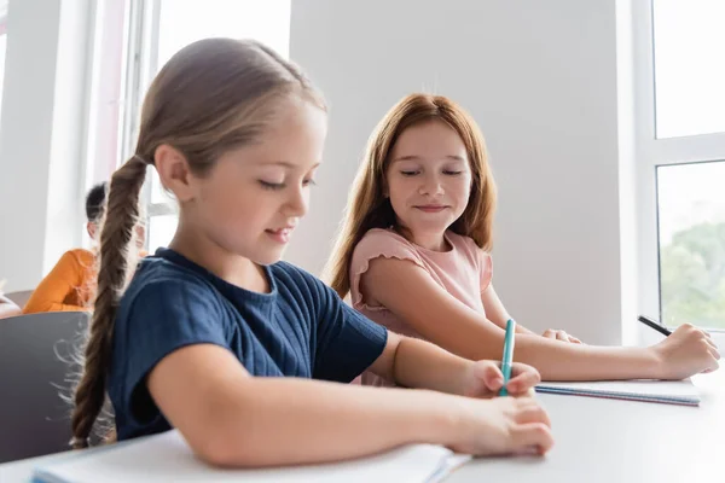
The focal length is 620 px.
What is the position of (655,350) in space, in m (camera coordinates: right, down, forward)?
(0.45, 0.17, 0.96)

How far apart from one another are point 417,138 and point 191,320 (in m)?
0.74

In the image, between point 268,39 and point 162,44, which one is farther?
point 162,44

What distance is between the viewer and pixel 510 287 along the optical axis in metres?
1.55

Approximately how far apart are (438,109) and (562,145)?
17.9 inches

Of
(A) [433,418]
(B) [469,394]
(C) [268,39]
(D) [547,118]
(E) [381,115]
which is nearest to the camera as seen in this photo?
(A) [433,418]

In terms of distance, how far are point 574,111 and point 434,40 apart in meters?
0.45

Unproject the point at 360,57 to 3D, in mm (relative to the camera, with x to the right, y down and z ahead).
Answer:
(-5, -548, 1850)

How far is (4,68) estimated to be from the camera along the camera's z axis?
128 inches

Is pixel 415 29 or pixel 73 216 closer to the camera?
pixel 415 29

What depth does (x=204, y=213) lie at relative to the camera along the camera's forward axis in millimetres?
628

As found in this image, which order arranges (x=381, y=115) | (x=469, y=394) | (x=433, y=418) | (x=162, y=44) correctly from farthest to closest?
(x=162, y=44) > (x=381, y=115) > (x=469, y=394) > (x=433, y=418)

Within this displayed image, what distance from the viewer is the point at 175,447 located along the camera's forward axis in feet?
1.62

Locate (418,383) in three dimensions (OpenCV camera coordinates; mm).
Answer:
(71, 180, 790)

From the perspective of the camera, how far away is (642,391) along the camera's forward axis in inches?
32.9

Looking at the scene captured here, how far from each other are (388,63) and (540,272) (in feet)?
2.44

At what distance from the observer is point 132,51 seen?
3098 millimetres

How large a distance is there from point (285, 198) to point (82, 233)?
109 inches

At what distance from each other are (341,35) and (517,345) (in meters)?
1.28

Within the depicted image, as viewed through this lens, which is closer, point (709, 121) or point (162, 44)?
point (709, 121)

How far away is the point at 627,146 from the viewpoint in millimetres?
1538

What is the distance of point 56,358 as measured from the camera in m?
0.77

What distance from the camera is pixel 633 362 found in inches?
36.8
